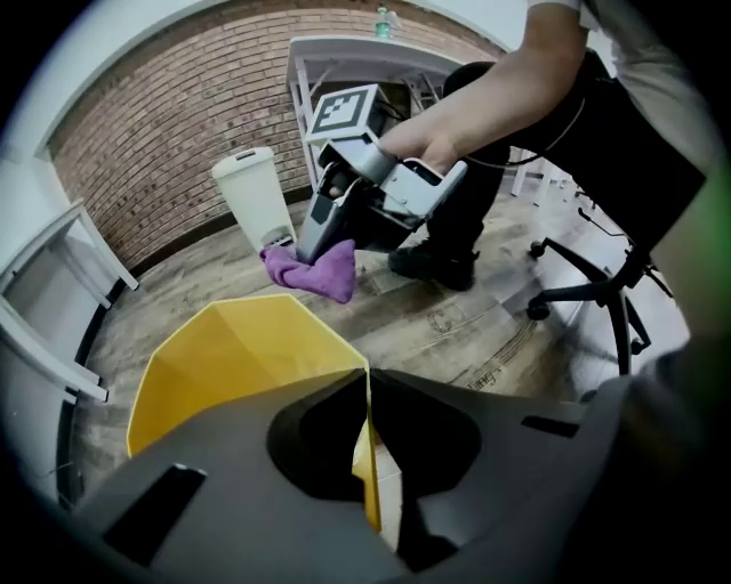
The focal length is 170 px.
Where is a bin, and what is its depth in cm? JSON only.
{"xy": [230, 354], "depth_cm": 15.0}
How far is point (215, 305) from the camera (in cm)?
14.0
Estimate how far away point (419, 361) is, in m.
0.368
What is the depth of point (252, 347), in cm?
16.5
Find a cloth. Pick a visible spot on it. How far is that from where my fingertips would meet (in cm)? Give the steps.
Where the fingertips would meet: pixel (378, 366), depth ≈ 11.0 cm
Cloth: pixel (319, 269), depth ≈ 16.9 cm
Forward = object depth - fingertip depth = 16.9 - 11.0 = 5.9 cm
Right of the fingertips ≈ -5.5 cm
Down from the fingertips ≈ -7.1 cm
Total distance = sqrt(forward^2 + right^2 + down^2) = sqrt(5.9^2 + (-5.5)^2 + (-7.1)^2) = 10.7 cm
